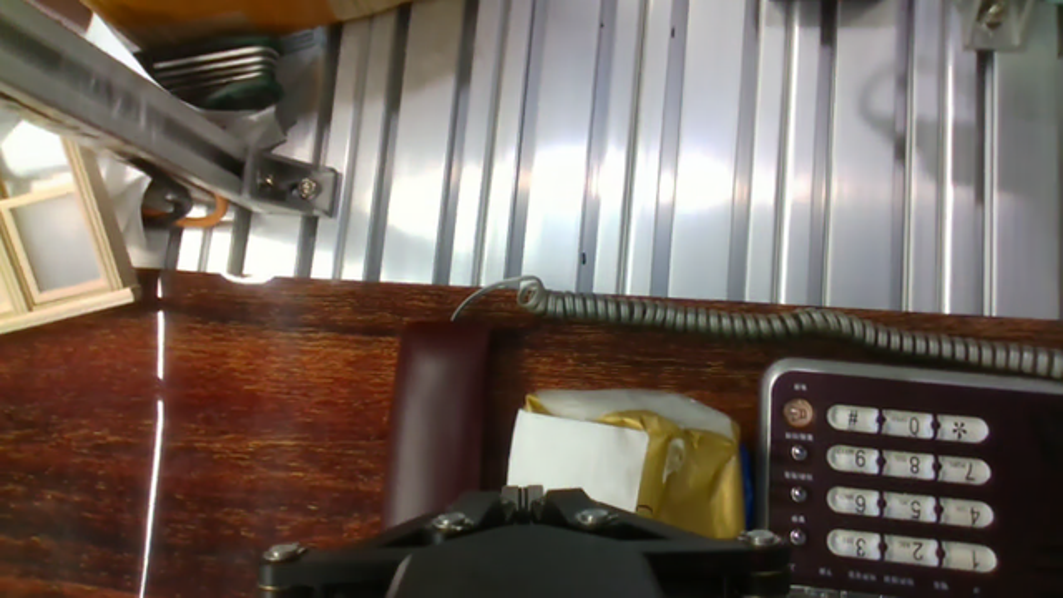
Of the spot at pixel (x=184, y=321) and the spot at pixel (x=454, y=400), the spot at pixel (x=454, y=400) is higher.
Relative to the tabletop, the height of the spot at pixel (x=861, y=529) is 0.040 m.
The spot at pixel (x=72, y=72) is 0.156 m above the tabletop.
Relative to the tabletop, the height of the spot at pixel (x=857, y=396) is 0.031 m.
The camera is 0.392 m above the tabletop.
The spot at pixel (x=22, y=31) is 0.180 m above the tabletop.
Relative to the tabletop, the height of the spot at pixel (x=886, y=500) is 0.037 m.
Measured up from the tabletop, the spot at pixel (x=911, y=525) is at 0.040 m.
